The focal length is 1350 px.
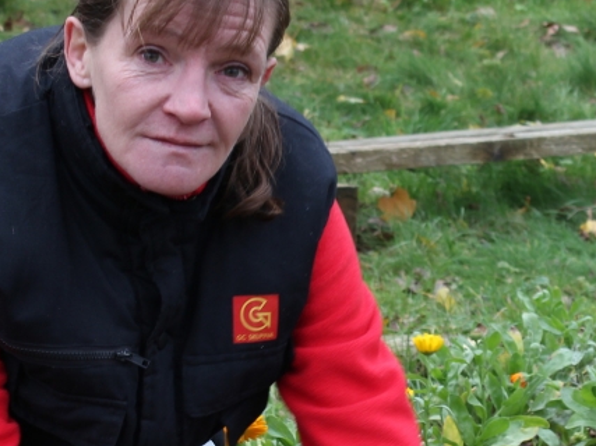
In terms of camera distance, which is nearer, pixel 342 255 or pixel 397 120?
pixel 342 255

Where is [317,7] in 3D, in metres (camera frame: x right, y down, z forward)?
(0.10, -1.09, 6.94)

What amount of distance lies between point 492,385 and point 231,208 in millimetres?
1187

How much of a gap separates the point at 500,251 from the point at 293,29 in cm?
243

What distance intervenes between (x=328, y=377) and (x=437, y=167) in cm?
326

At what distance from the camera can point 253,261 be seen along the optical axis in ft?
6.18

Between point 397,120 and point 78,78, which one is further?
point 397,120

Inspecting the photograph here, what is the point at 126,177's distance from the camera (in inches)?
71.4

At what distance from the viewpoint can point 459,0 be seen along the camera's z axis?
23.1ft

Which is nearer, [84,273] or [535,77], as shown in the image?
[84,273]

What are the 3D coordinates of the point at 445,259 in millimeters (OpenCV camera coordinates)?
(490, 122, 4465)

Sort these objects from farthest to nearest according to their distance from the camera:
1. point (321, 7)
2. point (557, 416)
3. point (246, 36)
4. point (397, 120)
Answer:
point (321, 7) → point (397, 120) → point (557, 416) → point (246, 36)

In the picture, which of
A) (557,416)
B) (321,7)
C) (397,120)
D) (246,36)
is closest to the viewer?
(246,36)

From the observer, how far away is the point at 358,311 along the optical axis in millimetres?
1966

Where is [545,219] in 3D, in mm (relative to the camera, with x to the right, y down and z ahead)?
(894, -14, 4848)

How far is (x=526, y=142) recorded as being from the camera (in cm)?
477

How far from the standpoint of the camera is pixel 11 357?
1.87 meters

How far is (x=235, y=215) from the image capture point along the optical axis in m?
1.87

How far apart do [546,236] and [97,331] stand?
10.1 feet

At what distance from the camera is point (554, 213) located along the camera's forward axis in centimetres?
490

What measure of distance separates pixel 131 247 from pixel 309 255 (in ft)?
0.80

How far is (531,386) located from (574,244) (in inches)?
71.3

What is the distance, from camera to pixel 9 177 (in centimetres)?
178
